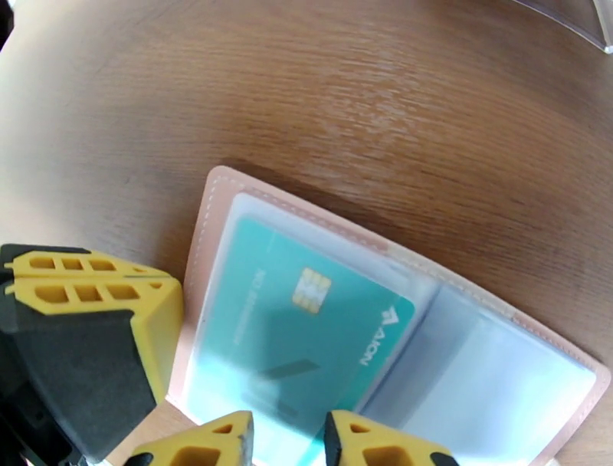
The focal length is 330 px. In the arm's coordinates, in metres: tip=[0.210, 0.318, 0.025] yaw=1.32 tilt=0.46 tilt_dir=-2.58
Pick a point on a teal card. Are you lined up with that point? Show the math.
Teal card: pixel (306, 329)
Spot straight below the gripper: (319, 397)
Error right in the image ≈ -0.003 m
Error up in the image ≈ 0.025 m
Image right, in the arm's axes = (cos(yaw), sin(yaw)) = (cos(1.32), sin(1.32)) = (0.248, 0.969)
Image up, in the arm's axes = (-sin(yaw), cos(yaw)) = (-0.969, 0.248)
Move = error right × image right + error up × image up = -0.003 × (0.248, 0.969) + 0.025 × (-0.969, 0.248) = (-0.025, 0.003) m
Goal = tip + move = (0.210, 0.318) + (-0.025, 0.003) = (0.185, 0.321) m
Length of the move = √((-0.025)² + 0.003²) = 0.025 m
Lined up (within 0.02 m)? 0.025 ≥ 0.02, so no
